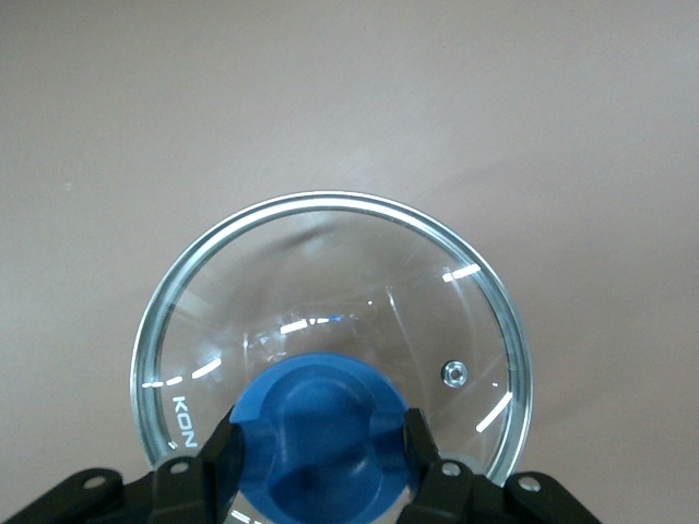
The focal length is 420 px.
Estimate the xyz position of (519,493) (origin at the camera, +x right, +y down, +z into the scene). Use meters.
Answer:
(0.040, 0.055, 0.101)

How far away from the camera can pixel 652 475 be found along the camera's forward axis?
0.941 ft

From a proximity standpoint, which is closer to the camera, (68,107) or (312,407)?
(312,407)

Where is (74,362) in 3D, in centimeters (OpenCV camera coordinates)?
(-18.5, 6.4, 28.0)

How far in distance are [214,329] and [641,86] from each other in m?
0.307

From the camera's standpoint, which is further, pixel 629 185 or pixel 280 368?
pixel 629 185

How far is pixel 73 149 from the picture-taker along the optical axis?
26.3 centimetres

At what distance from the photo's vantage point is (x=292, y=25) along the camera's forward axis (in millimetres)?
255

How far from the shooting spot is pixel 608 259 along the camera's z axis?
271 millimetres

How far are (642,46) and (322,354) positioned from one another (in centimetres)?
26.9

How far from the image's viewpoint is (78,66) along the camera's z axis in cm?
25.8

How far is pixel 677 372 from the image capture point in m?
0.279

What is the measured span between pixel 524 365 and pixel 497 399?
0.083 metres

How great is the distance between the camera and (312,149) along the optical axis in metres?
0.264

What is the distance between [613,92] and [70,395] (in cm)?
40.2

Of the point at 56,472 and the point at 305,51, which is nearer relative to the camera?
the point at 305,51

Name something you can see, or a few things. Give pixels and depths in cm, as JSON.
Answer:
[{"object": "blue knob", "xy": [321, 438], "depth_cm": 15.3}]

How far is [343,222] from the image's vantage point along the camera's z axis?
266 millimetres
